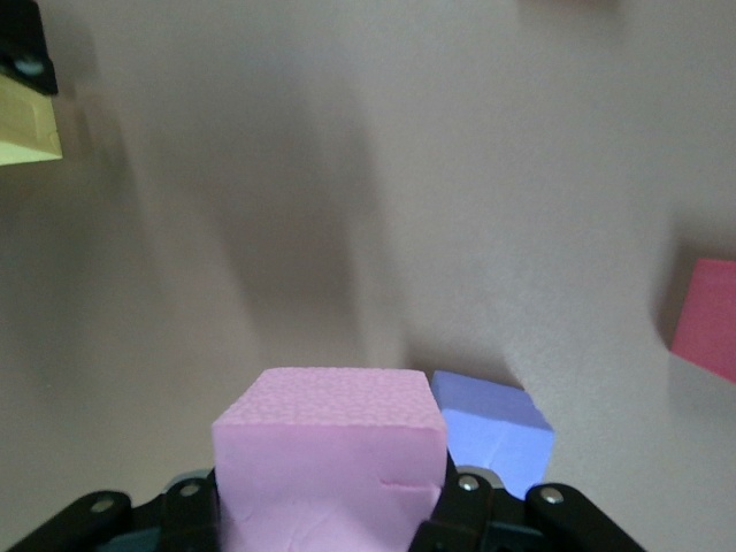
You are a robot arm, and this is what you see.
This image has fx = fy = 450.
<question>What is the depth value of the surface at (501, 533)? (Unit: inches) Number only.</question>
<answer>4</answer>
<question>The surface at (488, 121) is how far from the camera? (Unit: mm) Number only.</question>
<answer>260</answer>
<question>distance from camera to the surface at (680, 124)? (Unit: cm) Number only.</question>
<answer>25</answer>
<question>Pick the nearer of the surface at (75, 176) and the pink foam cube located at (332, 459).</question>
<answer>pink foam cube located at (332, 459)</answer>
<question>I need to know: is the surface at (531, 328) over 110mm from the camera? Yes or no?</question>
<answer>Yes</answer>
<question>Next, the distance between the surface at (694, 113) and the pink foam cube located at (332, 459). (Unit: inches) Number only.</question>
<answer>11</answer>
